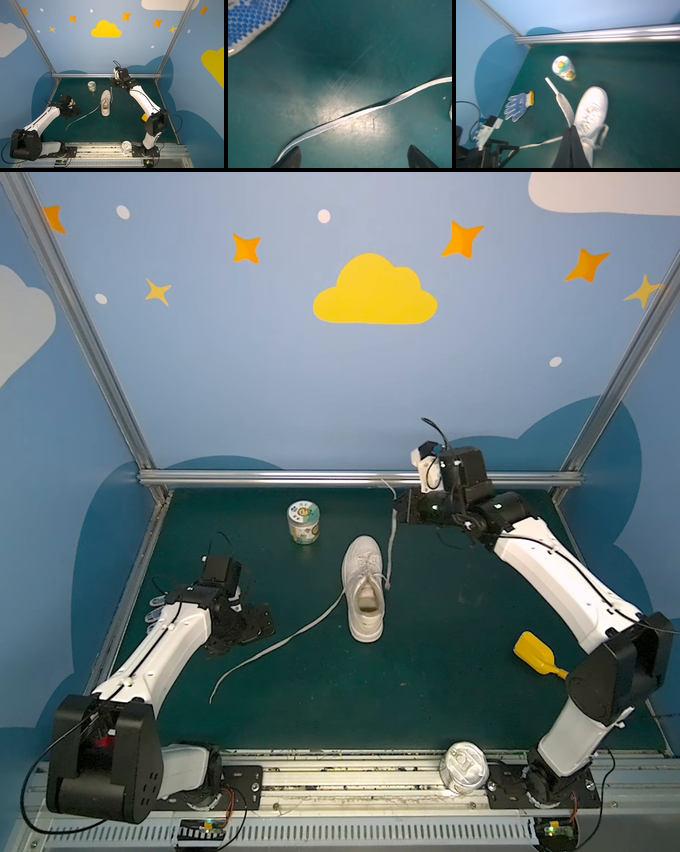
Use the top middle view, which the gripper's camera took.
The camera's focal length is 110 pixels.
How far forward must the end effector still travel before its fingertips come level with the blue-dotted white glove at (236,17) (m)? 0.059
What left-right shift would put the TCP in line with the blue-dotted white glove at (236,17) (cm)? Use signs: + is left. +11.1
